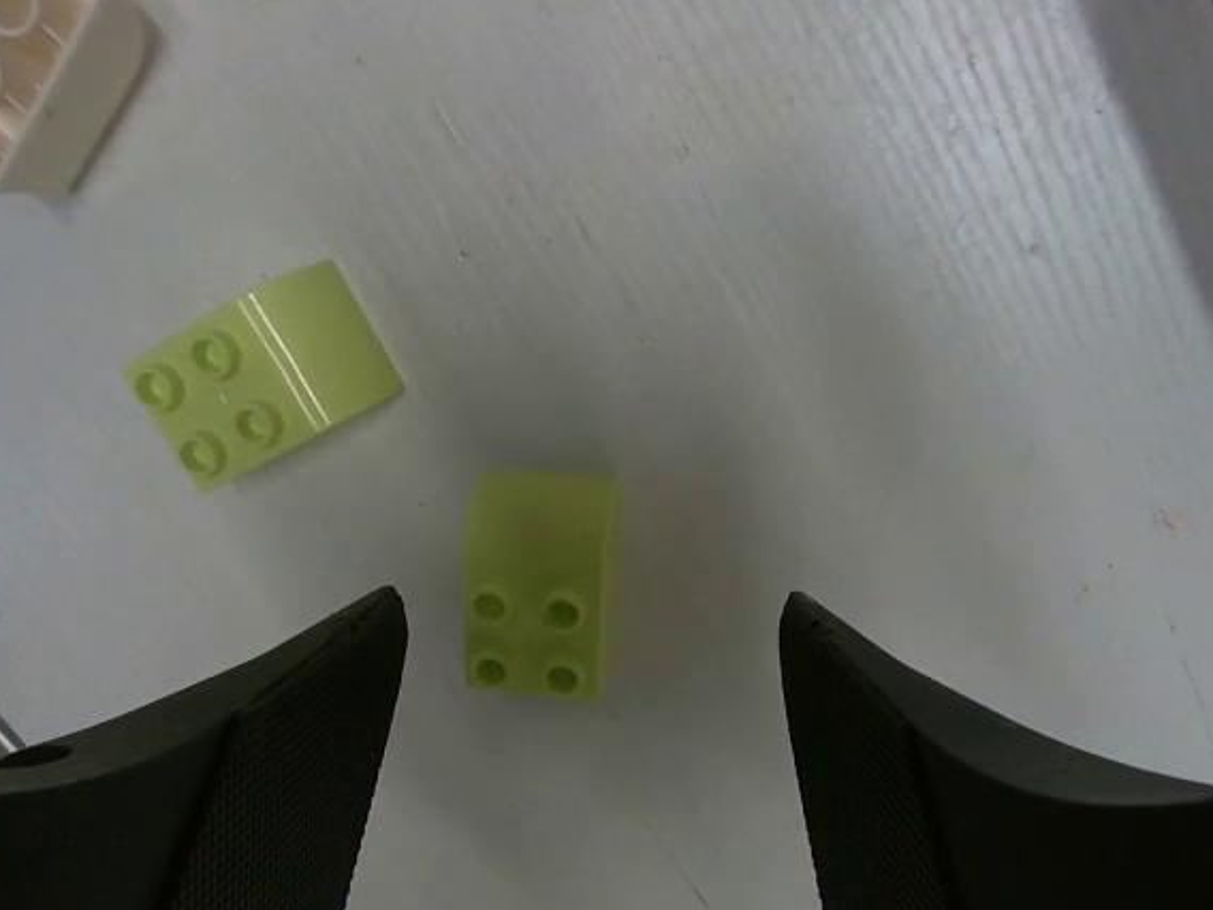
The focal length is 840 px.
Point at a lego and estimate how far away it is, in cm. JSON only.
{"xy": [274, 368], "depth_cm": 17.3}
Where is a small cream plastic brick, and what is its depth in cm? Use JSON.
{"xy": [37, 67], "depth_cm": 15.6}
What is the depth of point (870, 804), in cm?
9.4
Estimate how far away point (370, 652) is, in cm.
13.1
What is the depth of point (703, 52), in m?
0.16
